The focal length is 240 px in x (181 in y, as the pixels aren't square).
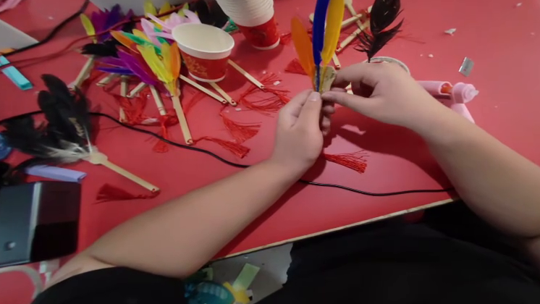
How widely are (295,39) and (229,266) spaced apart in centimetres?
111.8

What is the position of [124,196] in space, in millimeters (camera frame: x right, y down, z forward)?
(-206, 87, 418)

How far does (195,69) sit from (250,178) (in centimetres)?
24.9

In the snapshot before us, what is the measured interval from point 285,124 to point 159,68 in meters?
0.28

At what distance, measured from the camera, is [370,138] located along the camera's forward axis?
33.2cm

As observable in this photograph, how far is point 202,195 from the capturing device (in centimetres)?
29.0

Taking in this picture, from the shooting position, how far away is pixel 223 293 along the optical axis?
973mm

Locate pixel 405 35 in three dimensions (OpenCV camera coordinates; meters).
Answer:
(0.230, -0.268, 0.363)

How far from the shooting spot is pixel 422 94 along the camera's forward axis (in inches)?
8.96

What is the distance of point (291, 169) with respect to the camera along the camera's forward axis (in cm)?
27.9

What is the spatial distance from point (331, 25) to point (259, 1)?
165mm

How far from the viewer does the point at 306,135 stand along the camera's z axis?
260 mm

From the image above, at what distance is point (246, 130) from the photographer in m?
0.39

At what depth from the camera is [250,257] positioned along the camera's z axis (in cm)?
101.4

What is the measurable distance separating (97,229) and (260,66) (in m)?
0.41

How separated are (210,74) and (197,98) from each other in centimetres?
6.2

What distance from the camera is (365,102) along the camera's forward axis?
0.24 metres

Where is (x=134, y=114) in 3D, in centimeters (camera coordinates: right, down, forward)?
(-21.2, -8.1, 45.7)
